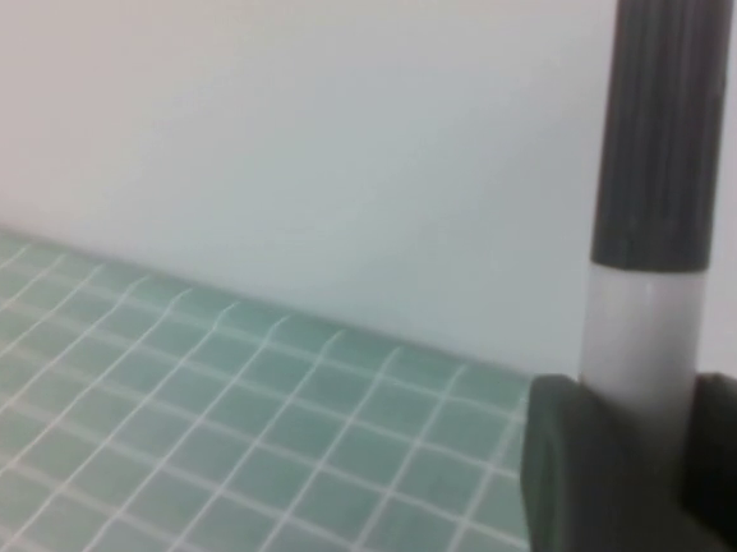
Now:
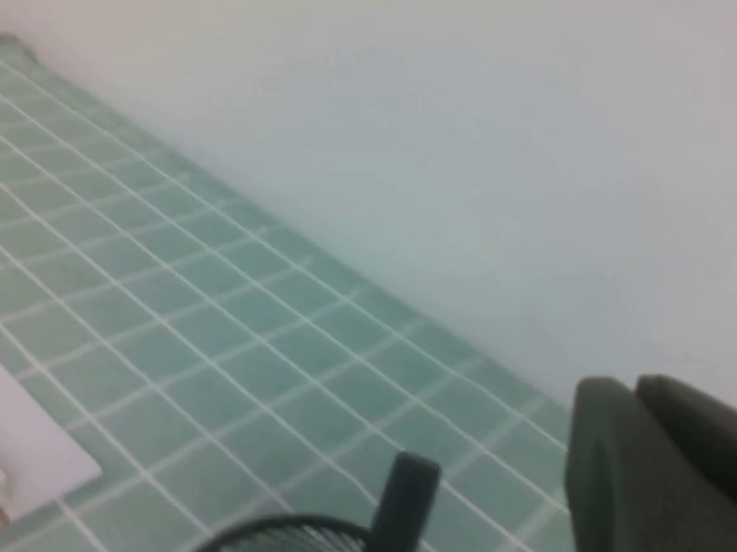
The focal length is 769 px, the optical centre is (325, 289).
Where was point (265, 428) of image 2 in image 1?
[291, 539]
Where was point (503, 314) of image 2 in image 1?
[466, 323]
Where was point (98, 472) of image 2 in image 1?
out of view
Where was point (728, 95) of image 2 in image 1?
[577, 86]
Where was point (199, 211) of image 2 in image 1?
[156, 322]
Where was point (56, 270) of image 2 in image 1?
[48, 453]
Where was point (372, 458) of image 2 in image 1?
[397, 525]
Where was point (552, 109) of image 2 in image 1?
[425, 140]
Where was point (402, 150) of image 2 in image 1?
[311, 209]
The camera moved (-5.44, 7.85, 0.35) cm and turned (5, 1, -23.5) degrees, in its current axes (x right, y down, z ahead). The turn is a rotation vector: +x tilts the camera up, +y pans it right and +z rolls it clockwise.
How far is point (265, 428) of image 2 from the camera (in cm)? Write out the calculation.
Match in image 1: (291, 539)
Lens distortion: small
Corrected for the turn = (291, 539) rotated by (-5, -1, 23.5) degrees = (163, 576)
Parallax in y = 576 - 428 = 148 px
Pixels from centre = 576 - 289 = 287 px
Depth = (focal length * move down - pixels from centre * move ahead) / parallax = (769 * 7.85 - 287 * 0.35) / 148 = (6036.65 - 100.45) / 148 = 5936.2 / 148 = 40.1 cm
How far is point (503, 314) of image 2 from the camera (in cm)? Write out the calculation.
Match in image 1: (466, 323)
Lens distortion: small
Corrected for the turn = (466, 323) rotated by (-5, -1, 23.5) degrees = (415, 440)
Parallax in y = 440 - 314 = 126 px
Pixels from centre = 440 - 289 = 151 px
Depth = (focal length * move down - pixels from centre * move ahead) / parallax = (769 * 7.85 - 151 * 0.35) / 126 = (6036.65 - 52.85) / 126 = 5983.8 / 126 = 47.5 cm
